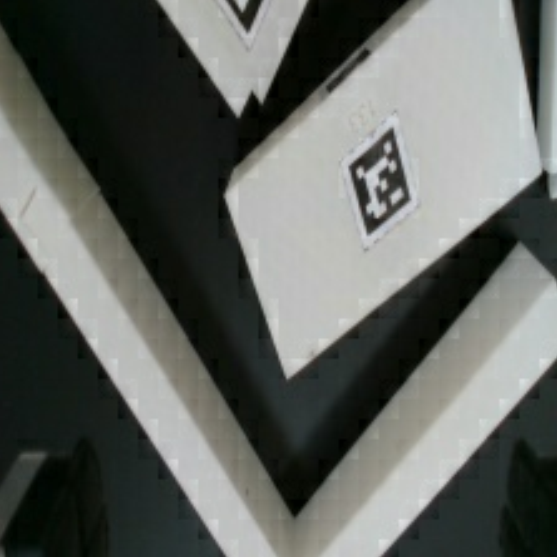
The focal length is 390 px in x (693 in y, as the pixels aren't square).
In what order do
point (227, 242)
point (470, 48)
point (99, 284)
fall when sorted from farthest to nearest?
point (227, 242), point (99, 284), point (470, 48)

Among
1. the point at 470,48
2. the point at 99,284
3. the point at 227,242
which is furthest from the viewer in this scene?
the point at 227,242

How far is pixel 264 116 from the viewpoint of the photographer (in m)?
0.194

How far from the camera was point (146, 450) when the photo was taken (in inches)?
9.24

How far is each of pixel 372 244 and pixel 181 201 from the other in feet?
0.317

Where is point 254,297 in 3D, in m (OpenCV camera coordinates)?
(-0.013, 0.006, 0.213)

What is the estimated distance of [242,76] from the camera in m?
0.178

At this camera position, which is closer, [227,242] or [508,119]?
[508,119]

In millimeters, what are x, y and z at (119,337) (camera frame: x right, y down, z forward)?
(-74, 15, 185)

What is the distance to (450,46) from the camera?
0.515ft

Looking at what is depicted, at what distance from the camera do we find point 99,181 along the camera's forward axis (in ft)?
0.664

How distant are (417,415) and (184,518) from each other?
0.466ft

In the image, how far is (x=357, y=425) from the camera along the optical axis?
0.747 ft

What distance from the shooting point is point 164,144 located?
198mm

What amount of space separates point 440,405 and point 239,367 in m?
0.105

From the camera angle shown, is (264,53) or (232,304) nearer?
(264,53)

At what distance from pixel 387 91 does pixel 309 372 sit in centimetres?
9.9

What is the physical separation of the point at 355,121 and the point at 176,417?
0.113 m

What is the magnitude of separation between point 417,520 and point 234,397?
0.118 metres

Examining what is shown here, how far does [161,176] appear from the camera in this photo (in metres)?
0.201

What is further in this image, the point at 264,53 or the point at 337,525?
the point at 337,525

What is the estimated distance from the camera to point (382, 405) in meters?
0.224

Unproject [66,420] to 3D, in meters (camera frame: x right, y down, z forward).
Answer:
(-0.122, 0.046, 0.232)
